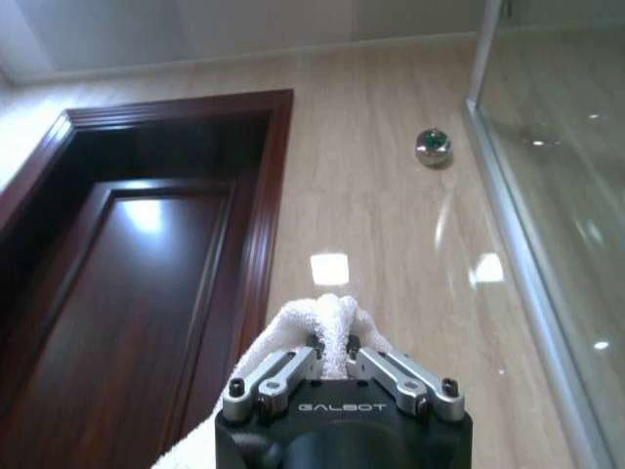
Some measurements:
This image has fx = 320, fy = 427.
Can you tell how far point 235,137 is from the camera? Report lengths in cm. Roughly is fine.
107 centimetres

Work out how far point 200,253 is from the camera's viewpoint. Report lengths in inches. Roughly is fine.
36 inches

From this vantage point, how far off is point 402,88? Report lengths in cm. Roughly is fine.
105 centimetres

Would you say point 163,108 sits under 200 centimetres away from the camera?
yes

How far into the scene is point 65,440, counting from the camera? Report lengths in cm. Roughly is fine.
69 centimetres

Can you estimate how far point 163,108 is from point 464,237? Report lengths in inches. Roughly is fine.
39 inches

